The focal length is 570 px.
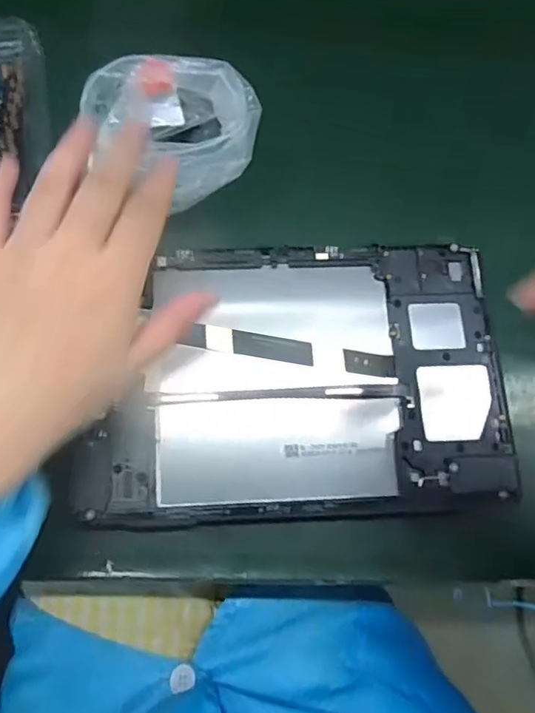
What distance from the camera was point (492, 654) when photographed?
99.4 centimetres

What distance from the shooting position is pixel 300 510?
31.7cm

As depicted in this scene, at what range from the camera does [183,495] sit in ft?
1.012

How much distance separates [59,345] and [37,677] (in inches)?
12.57

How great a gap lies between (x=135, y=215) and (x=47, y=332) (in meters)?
0.066

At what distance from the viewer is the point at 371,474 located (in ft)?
1.055

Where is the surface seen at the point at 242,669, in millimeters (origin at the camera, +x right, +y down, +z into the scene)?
(-19, 218, 413)

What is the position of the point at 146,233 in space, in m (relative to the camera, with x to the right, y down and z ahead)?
(-0.054, -0.054, 0.245)

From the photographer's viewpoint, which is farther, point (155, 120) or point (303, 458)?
point (155, 120)

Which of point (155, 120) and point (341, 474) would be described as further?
point (155, 120)

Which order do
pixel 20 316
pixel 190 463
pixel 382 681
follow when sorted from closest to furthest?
1. pixel 20 316
2. pixel 190 463
3. pixel 382 681

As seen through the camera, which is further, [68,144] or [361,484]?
[361,484]

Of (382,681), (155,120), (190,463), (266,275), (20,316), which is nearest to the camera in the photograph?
(20,316)

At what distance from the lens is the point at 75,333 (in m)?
0.219

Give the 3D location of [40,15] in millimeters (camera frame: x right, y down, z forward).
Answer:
(-225, -338, 529)

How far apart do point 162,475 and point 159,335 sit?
9.3cm

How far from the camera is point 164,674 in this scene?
0.413 metres

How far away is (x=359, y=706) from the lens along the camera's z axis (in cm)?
41.4

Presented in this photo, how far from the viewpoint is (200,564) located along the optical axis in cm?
33.8

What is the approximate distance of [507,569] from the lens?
0.372m

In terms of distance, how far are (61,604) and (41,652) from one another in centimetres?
3.4

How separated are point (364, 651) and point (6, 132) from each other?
17.45 inches

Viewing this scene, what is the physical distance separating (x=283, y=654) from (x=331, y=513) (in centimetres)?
17.1
